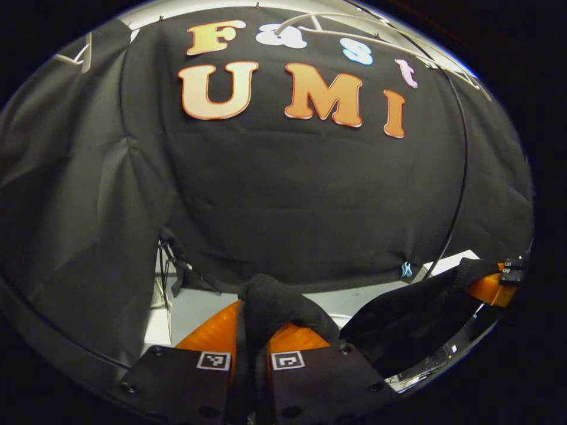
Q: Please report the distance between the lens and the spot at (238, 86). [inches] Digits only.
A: 22.4
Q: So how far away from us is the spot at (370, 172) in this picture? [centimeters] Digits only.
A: 78.0
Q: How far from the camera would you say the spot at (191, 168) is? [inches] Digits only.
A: 28.0
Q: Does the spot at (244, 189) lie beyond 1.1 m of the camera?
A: no
